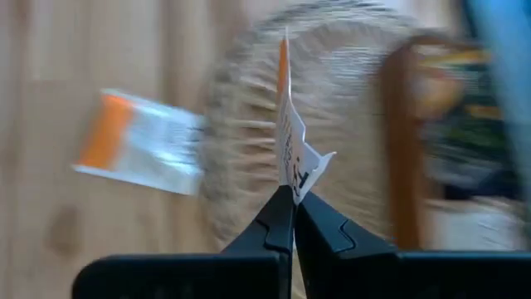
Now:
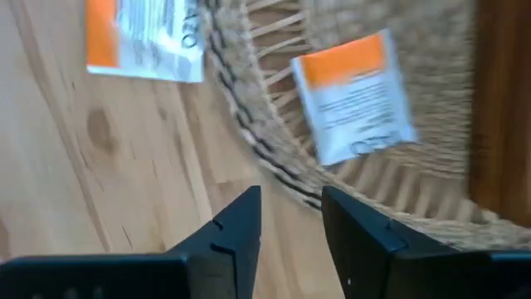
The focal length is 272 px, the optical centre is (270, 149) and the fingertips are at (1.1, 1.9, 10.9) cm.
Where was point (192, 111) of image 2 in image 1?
[173, 219]
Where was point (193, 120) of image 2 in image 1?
[172, 227]
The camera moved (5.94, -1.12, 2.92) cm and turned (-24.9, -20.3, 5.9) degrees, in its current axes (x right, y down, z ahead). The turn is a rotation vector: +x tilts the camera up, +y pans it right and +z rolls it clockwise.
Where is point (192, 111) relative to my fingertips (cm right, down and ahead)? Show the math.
Match in image 1: (173, 219)
Lens distortion: small
Corrected for the turn = (173, 219) rotated by (24.9, 20.3, -5.9) degrees = (276, 101)
Disparity in x = 276 - 192 = 84 px
Pixels from centre = 276 - 270 = 6 px
Depth = (focal length × move right - pixels from centre × move ahead) / disparity = (272 × 5.94 - 6 × 2.92) / 84 = (1615.68 - 17.52) / 84 = 1598.16 / 84 = 19.0 cm
Right of the camera = (x - centre x) × depth / focal length = (192 - 270) × 19.0 / 272 = -5.4 cm
Down from the camera = (y - centre y) × depth / focal length = (111 - 149) × 19.0 / 272 = -2.7 cm
Offset = (right, down, depth) - fingertips = (-5.4, -2.7, 19.0) - (1.1, 1.9, 10.9) = (-6.5, -4.6, 8.1) cm
Is that point where the fingertips would close? no
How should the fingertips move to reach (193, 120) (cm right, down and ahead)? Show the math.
Match in image 1: (172, 227)
Lens distortion: small
Corrected for the turn = (172, 227) rotated by (24.9, 20.3, -5.9) degrees = (277, 108)
Disparity in x = 277 - 193 = 84 px
Pixels from centre = 277 - 270 = 7 px
Depth = (focal length × move right - pixels from centre × move ahead) / disparity = (272 × 5.94 - 7 × 2.92) / 84 = (1615.68 - 20.44) / 84 = 1595.24 / 84 = 19.0 cm
Right of the camera = (x - centre x) × depth / focal length = (193 - 270) × 19.0 / 272 = -5.4 cm
Down from the camera = (y - centre y) × depth / focal length = (120 - 149) × 19.0 / 272 = -2.0 cm
Offset = (right, down, depth) - fingertips = (-5.4, -2.0, 19.0) - (1.1, 1.9, 10.9) = (-6.5, -3.9, 8.1) cm
Is that point where the fingertips would close? no
